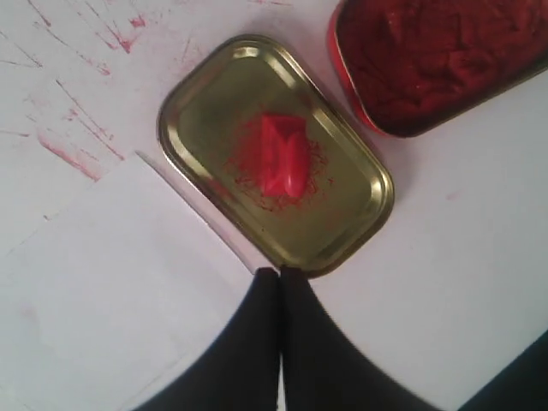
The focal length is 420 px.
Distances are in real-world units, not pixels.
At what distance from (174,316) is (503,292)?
0.213m

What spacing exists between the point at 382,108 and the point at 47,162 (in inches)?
7.19

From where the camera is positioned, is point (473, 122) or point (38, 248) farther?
point (473, 122)

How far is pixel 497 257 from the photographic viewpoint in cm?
27.7

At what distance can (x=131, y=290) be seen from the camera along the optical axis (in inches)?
9.60

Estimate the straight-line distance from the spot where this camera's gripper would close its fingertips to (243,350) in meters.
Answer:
0.044

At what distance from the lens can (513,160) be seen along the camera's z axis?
0.267 m

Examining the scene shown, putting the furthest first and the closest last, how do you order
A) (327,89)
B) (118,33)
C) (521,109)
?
(521,109) > (327,89) > (118,33)

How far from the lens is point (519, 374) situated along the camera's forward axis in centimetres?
28.9

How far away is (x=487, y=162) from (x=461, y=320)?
10.5 cm

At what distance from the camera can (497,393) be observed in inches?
11.33

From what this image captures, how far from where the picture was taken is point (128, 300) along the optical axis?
245 mm

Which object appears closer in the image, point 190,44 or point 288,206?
point 190,44

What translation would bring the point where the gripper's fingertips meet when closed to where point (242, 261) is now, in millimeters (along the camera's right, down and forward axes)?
(-19, 13, 131)

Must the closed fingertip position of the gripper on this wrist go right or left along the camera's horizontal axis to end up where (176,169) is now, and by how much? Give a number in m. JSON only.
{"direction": "left", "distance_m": 0.055}

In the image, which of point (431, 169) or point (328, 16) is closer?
point (328, 16)

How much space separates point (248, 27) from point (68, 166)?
122 millimetres

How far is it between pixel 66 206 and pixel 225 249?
0.295ft

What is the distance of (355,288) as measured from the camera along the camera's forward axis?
0.264 metres

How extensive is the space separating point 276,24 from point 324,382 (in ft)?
0.664

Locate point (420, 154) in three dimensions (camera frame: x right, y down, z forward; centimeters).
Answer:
(9.0, -1.9, 25.7)

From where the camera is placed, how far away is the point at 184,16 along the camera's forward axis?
0.728 ft

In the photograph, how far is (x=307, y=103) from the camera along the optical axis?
0.238m

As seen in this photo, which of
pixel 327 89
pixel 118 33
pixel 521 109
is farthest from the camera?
pixel 521 109

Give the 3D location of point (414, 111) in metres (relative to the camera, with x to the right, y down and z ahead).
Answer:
(0.078, -0.041, 0.233)

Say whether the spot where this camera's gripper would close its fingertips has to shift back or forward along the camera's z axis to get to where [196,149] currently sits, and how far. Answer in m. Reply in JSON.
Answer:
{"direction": "forward", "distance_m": 0.115}

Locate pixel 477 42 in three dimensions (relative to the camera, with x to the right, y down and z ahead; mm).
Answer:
(118, -83, 245)
